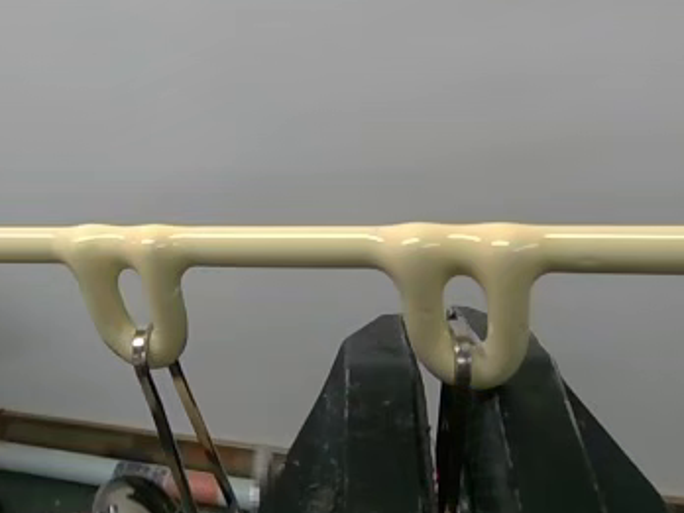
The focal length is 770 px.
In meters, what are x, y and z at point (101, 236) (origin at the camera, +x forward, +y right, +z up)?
(0.092, -0.029, 0.002)

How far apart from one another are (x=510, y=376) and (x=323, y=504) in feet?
0.079

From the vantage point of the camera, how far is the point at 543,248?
74 mm

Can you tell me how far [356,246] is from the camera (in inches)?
3.19

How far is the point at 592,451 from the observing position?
0.070 metres

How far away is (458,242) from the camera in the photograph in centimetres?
7.6

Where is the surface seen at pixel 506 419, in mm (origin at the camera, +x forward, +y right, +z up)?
(73, 16, -16)

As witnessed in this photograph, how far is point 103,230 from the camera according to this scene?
9.2 cm

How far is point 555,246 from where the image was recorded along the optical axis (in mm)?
74

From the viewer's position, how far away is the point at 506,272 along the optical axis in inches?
2.91

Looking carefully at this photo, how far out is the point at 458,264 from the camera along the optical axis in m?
0.076

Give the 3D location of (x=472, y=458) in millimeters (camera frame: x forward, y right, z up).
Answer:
(76, 13, -20)

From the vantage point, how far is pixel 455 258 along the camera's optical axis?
76 mm
